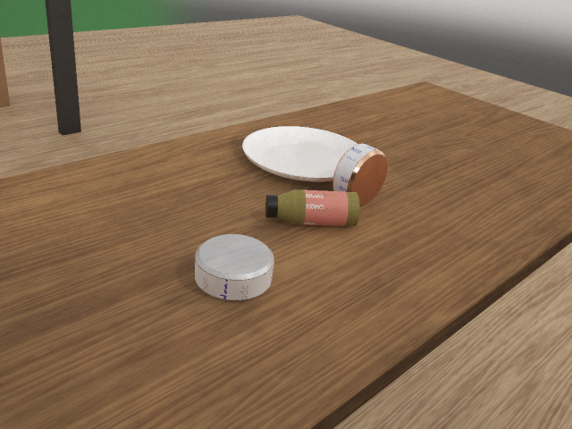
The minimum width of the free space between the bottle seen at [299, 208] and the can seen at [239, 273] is 80 millimetres.
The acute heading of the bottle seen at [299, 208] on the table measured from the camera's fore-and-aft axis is 81°.
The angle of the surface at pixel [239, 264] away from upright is 90°.
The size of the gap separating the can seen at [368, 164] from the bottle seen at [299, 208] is 6 millimetres.
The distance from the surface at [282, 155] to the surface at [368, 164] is 199 millimetres.
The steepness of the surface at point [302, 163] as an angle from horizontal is 0°.
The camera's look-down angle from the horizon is 30°.
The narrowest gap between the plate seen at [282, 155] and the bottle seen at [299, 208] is 66 millimetres.
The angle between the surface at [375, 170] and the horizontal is 90°.
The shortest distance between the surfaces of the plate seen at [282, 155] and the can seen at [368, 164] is 17 millimetres.
